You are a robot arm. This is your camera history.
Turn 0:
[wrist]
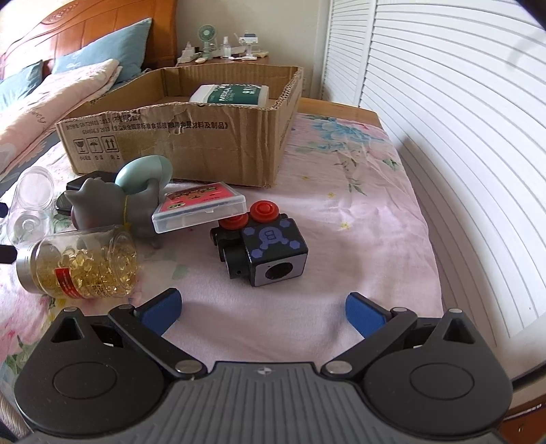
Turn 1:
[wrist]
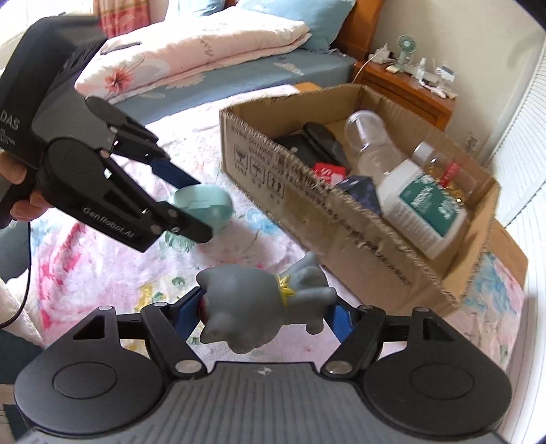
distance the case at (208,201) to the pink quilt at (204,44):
73.2 cm.
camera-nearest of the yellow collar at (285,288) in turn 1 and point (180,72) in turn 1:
The yellow collar at (285,288) in turn 1.
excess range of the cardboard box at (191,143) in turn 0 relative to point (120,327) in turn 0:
12.8 cm.
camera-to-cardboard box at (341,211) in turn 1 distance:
16.1 cm.
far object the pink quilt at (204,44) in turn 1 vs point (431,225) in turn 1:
The pink quilt at (204,44) in turn 1.
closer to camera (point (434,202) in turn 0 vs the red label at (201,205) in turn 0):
The red label at (201,205) in turn 0.
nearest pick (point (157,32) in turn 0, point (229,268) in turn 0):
Point (229,268) in turn 0.
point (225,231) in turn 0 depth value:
15.7 cm.
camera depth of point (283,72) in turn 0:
34.3 cm.
